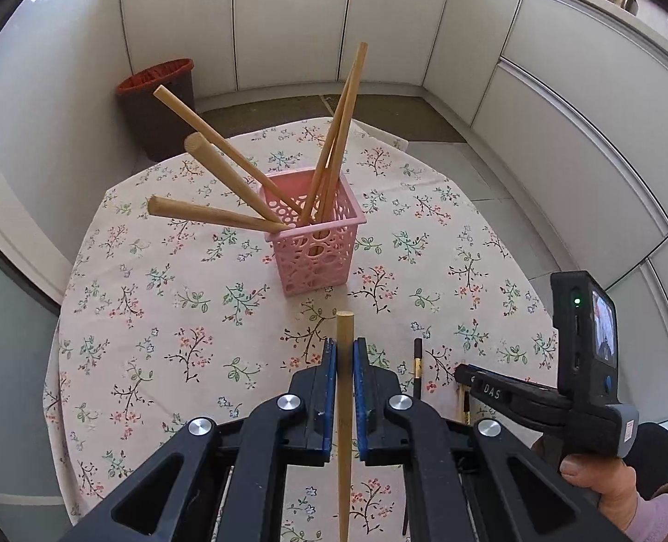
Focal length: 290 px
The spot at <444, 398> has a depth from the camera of 0.240 m.
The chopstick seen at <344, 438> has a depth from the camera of 0.116 m.
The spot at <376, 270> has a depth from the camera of 0.311 m.
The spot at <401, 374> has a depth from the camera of 0.253 m.
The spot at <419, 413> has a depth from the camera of 0.070 m.
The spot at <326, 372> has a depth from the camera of 0.093 m.
